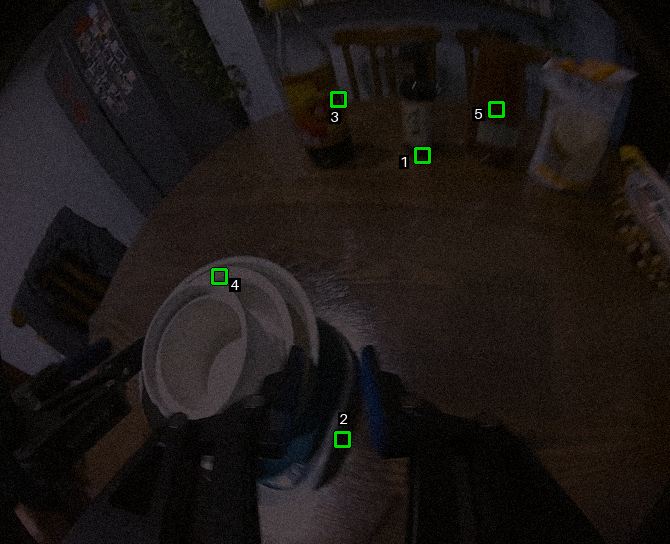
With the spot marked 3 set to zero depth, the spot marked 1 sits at 0.052 metres.
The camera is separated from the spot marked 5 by 0.196 metres.
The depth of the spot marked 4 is 0.157 metres.
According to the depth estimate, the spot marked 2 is 0.163 metres from the camera.
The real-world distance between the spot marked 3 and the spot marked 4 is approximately 0.243 metres.
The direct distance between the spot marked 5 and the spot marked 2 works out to 0.361 metres.
